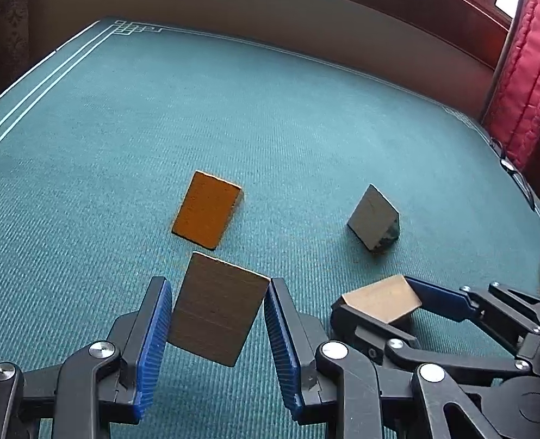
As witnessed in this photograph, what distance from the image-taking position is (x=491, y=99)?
0.583 m

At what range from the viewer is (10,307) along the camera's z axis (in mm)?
128

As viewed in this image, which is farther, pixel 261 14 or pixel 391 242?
pixel 261 14

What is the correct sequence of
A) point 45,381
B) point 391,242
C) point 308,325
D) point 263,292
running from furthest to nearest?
1. point 391,242
2. point 263,292
3. point 308,325
4. point 45,381

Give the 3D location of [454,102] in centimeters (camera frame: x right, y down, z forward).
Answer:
(44.7, -26.1, 67.1)

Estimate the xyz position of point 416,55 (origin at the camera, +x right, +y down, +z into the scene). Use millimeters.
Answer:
(325, -336, 602)

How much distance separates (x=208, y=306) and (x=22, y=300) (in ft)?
0.343

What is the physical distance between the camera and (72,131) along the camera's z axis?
23.3 cm

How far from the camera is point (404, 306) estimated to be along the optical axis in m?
0.189

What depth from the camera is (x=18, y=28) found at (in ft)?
1.487

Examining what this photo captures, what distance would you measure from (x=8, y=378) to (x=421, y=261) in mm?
269

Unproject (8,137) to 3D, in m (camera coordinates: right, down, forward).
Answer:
(-0.209, -0.065, 0.204)

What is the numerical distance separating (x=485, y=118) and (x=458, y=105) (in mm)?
87

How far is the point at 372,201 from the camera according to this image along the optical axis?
9.02 inches

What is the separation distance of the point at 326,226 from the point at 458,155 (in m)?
0.330

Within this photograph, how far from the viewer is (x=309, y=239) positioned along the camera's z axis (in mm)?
231

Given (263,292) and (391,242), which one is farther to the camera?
(391,242)

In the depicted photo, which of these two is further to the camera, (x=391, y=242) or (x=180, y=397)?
(x=391, y=242)

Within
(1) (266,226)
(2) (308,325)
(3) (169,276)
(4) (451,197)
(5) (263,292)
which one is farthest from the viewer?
(4) (451,197)

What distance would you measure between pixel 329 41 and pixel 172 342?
0.627 metres

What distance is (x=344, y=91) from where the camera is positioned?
463 mm

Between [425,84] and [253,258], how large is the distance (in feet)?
2.135

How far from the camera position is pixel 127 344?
0.258 ft
